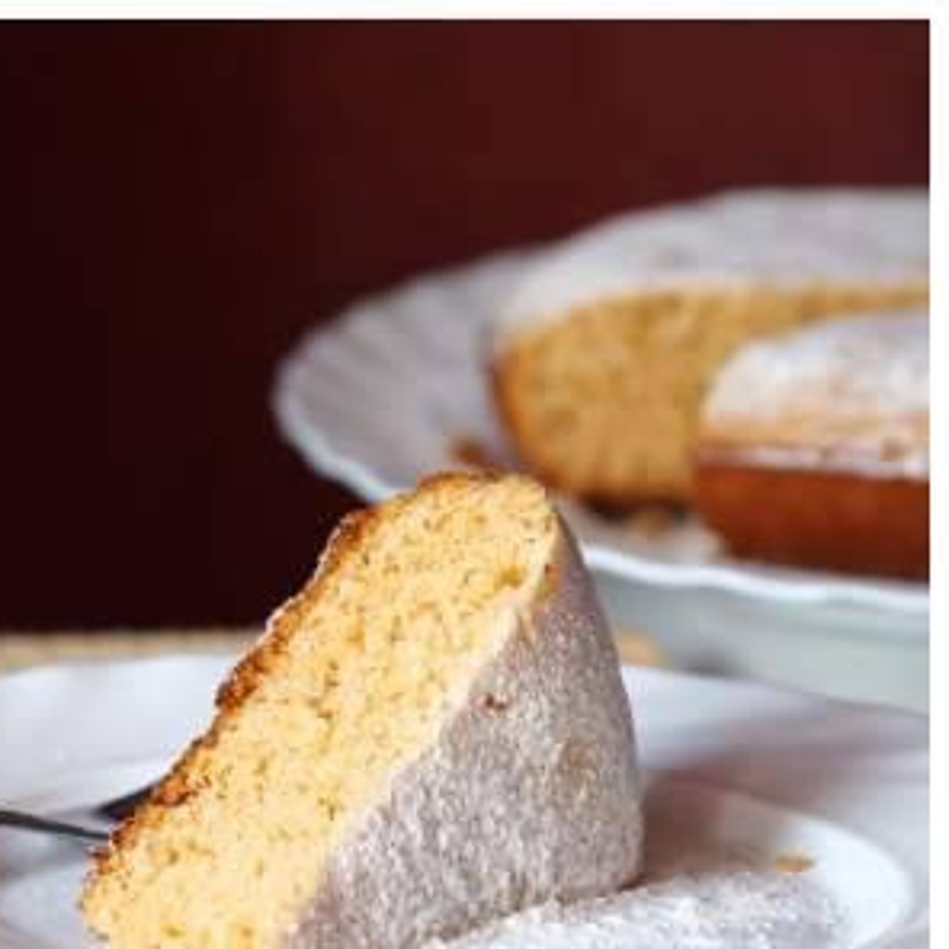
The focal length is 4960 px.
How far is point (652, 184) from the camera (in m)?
1.118
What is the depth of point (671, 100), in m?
1.109
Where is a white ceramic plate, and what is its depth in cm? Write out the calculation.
Position in the image: (437, 399)
Opposite edges: (309, 341), (918, 623)
Size in the image = sqrt((918 - 309)^2 + (623 - 341)^2) = 671 px
True size: about 13.9 cm
Depth = focal length * true size / size in the image = 4960 * 13.9 / 671 = 102.7 cm
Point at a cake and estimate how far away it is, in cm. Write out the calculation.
Position in the image: (681, 322)
Opposite edges: (504, 424), (921, 190)
Size in the image = sqrt((921 - 504)^2 + (424 - 190)^2) = 478 px
True size: about 10.1 cm
Depth = focal length * true size / size in the image = 4960 * 10.1 / 478 = 104.8 cm
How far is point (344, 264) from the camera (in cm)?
110.5
